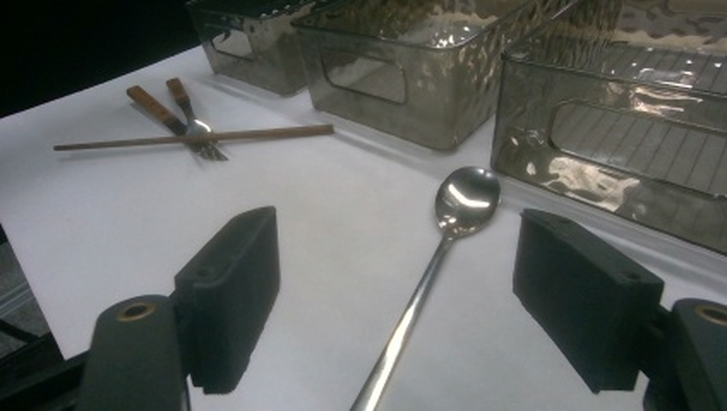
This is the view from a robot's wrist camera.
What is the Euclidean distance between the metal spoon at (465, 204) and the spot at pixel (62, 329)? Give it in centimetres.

Around 23 cm.

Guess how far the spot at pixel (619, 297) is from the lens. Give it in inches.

It's roughly 3 in from the lens.

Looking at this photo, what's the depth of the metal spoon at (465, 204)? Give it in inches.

Maybe 9 in.

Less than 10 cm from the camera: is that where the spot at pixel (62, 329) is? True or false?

False

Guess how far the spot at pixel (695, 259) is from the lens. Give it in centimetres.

The spot at pixel (695, 259) sits about 18 cm away.

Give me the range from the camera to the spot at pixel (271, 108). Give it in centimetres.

Approximately 36 cm.

